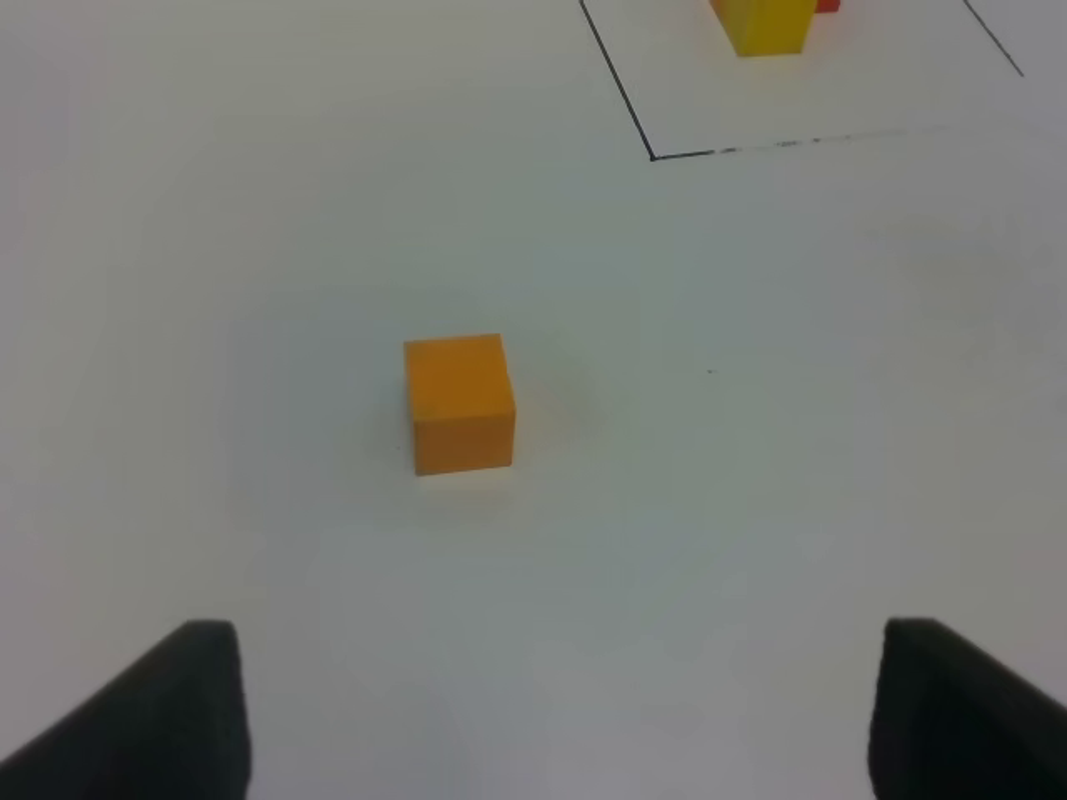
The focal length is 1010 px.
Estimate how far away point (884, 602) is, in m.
0.385
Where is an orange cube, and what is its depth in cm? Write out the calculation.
Position in the image: (459, 402)
Endpoints: (455, 336), (468, 471)
Size in pixels = sqrt((468 - 455)^2 + (471 - 336)^2) = 136 px
Physical size ≈ 5.5 cm
Distance from the camera = focal length * physical size / size in pixels = 1010 * 5.5 / 136 = 40.8 cm
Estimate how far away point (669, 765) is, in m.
0.347
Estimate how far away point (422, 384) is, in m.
0.389
